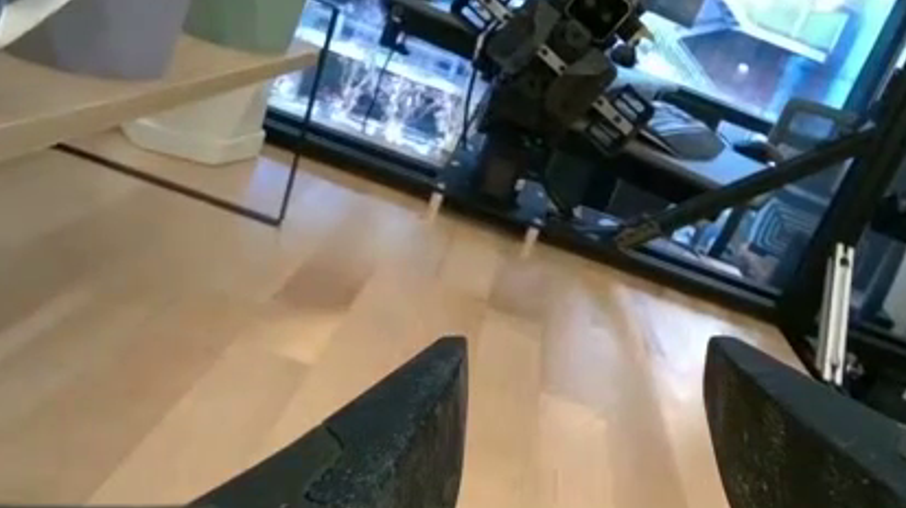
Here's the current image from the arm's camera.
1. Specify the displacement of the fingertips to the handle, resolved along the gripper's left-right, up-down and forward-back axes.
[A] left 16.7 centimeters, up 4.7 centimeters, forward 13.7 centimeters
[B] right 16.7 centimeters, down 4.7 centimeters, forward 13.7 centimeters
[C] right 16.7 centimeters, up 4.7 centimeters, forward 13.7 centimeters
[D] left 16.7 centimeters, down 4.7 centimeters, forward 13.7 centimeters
[A]
